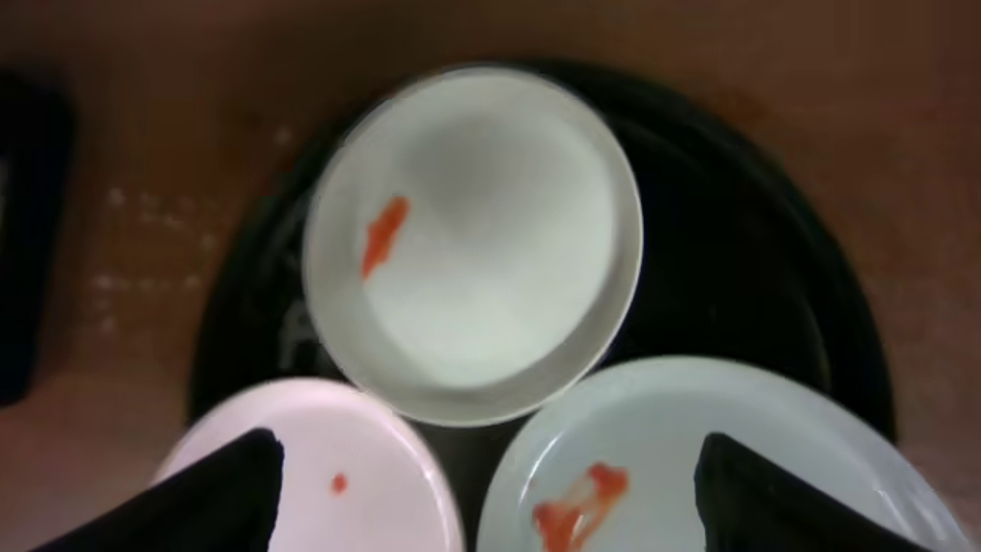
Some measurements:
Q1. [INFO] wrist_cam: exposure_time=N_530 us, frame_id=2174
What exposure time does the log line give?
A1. N_530 us

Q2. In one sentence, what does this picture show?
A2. A blurry view from above of three light-coloured dishes with red-orange marks, on a dark round tray or plate, with gripper fingers at the bottom.

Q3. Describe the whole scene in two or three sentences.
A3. Three pale dishes, one of them pinkish, sit on or over a round black tray or plate on a brown surface, and each has a red-orange mark or smear in it. Two dark gripper fingers reach in from the bottom corners. Part of a black object is visible at the left edge, and the image is somewhat blurry.

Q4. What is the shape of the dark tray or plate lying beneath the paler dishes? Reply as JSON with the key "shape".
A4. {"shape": "round"}

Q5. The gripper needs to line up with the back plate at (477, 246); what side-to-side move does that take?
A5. 0.6 cm to the left.

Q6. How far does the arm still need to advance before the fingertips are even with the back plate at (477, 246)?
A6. 18.8 cm.

